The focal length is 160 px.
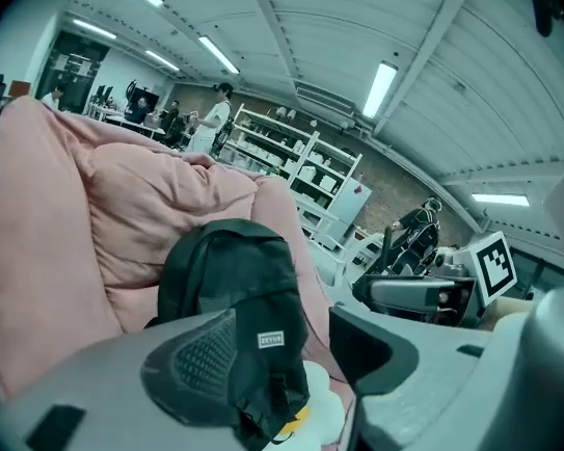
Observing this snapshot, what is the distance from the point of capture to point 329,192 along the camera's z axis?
126.12 inches

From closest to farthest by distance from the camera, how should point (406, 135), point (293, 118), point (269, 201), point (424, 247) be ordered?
1. point (269, 201)
2. point (424, 247)
3. point (406, 135)
4. point (293, 118)

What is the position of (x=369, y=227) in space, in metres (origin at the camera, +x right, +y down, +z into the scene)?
(2.068, 0.022, 3.434)

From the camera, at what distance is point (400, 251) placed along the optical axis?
1605mm

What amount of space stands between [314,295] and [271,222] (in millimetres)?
265

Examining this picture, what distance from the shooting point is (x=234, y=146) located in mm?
3493

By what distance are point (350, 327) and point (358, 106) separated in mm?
3665

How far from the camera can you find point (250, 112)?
3.282 meters

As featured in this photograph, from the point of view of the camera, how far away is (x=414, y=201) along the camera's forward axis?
122.39 inches

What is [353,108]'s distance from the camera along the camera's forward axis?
2557 mm

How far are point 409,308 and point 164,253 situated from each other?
0.351m

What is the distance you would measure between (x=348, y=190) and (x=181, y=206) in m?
3.276

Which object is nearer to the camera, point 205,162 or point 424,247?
point 205,162

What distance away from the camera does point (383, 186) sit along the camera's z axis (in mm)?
3242

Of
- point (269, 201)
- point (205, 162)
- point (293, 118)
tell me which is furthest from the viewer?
point (293, 118)

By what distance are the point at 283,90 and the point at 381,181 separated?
3.220 meters

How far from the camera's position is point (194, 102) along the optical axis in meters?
3.977

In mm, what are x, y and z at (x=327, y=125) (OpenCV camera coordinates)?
(1062, -2373, 3290)

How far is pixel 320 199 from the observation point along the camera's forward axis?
134.04 inches

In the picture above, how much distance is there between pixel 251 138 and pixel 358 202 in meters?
2.839

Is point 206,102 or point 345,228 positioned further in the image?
point 206,102

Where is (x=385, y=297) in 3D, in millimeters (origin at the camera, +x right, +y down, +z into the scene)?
(114, 78, 142)

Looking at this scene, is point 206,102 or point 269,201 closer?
point 269,201
